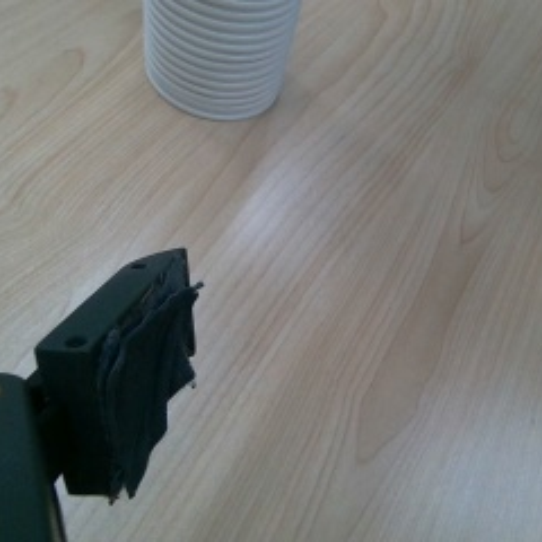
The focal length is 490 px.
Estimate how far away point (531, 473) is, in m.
0.209
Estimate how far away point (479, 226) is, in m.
0.269
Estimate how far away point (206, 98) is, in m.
0.243
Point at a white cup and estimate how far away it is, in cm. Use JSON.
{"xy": [217, 41], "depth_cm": 21.5}
